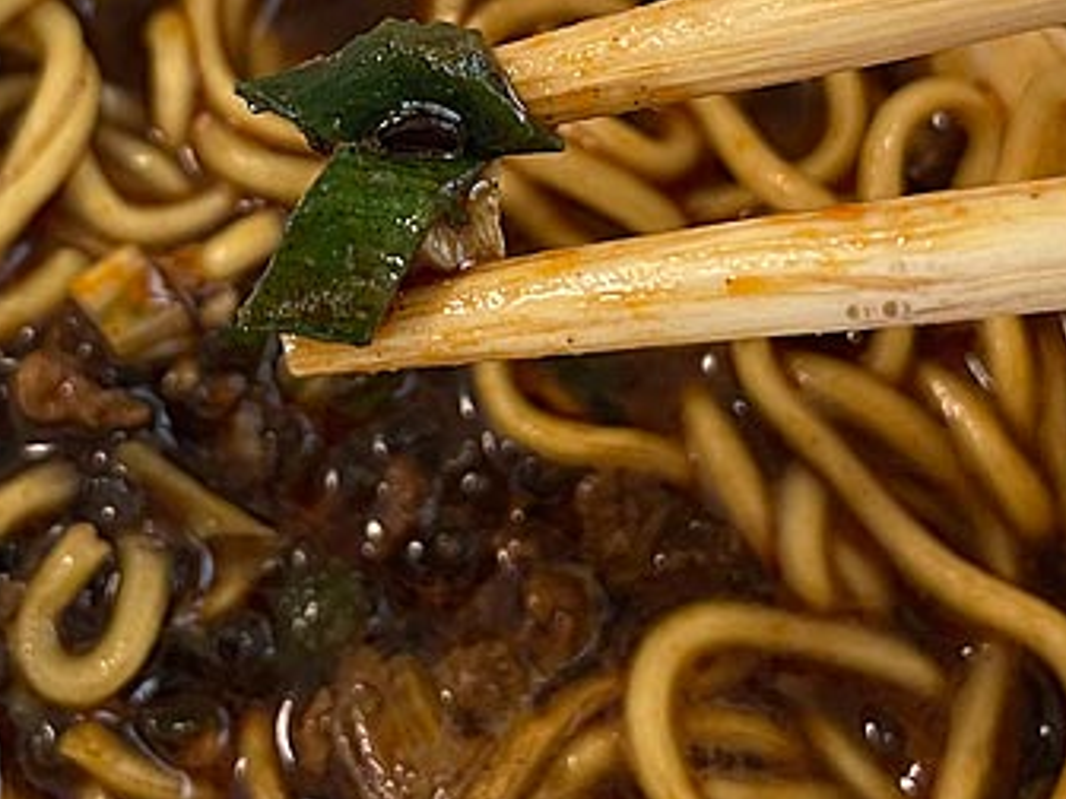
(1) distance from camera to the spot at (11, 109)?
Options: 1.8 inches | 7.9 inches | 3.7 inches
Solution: 7.9 inches
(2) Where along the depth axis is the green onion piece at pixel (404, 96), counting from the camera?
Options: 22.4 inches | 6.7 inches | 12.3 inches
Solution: 6.7 inches
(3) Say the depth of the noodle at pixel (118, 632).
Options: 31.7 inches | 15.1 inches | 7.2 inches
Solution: 7.2 inches
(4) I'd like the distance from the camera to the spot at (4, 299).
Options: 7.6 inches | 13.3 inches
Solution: 7.6 inches
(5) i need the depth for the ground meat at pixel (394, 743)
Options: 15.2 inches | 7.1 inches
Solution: 7.1 inches
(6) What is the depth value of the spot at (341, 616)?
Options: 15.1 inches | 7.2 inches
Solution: 7.2 inches
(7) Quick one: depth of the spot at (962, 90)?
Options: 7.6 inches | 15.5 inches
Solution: 7.6 inches
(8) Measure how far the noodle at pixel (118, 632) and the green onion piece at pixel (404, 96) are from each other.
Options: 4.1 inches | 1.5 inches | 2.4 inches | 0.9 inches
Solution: 1.5 inches
